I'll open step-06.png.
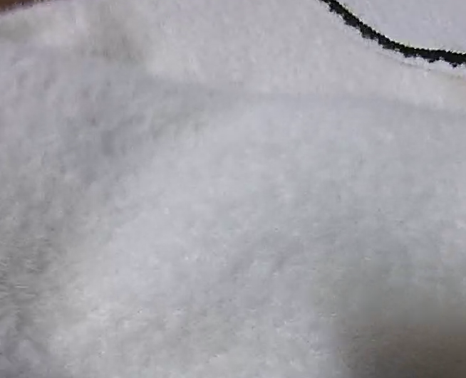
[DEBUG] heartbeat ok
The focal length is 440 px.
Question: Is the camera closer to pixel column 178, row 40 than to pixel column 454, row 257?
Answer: no

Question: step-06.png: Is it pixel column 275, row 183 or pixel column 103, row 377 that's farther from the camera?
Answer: Looks like pixel column 275, row 183.

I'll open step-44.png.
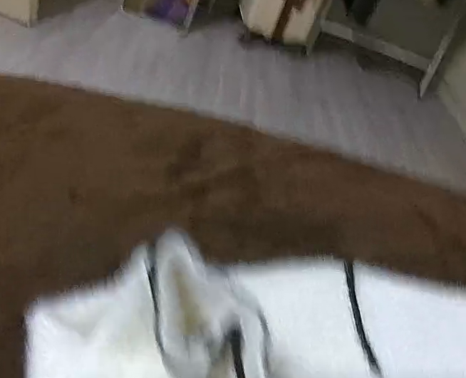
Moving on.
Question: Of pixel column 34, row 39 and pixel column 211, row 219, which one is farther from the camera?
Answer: Pixel column 34, row 39, it's more distant.

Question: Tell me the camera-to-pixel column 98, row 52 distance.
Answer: Roughly 1352 millimetres.

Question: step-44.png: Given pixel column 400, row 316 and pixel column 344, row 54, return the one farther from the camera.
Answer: Pixel column 344, row 54 is the farther one.

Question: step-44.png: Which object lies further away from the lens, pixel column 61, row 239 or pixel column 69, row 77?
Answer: It's pixel column 69, row 77.

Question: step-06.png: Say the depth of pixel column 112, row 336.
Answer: It's 116 millimetres away.

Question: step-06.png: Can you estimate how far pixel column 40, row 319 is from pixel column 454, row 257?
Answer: roughly 131 millimetres

